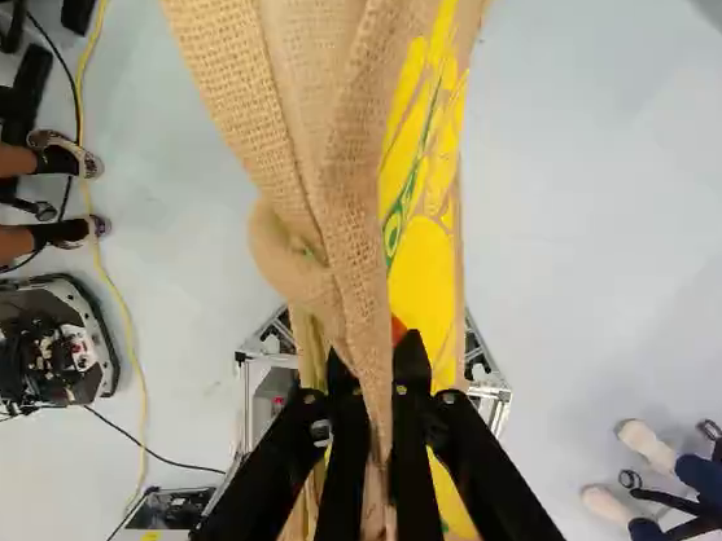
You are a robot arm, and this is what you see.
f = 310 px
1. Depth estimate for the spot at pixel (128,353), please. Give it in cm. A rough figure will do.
About 137cm.
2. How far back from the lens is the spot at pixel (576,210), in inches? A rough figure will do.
About 38in.
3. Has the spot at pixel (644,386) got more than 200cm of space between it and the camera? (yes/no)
No.
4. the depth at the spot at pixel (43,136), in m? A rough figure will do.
About 1.12m.
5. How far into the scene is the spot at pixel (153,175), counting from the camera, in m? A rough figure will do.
About 1.14m.
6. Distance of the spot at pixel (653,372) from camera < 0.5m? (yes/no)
No.
